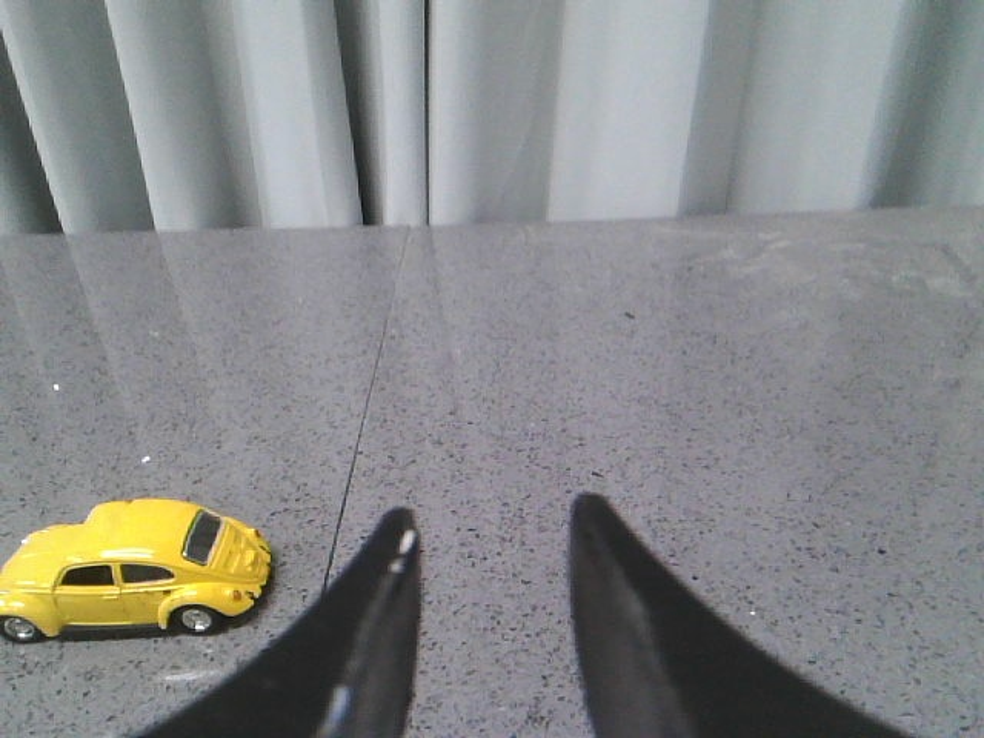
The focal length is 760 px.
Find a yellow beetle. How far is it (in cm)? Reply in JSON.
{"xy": [165, 565], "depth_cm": 28.8}
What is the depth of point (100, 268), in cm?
61.4
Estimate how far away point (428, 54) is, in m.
0.621
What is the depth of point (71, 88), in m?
0.654
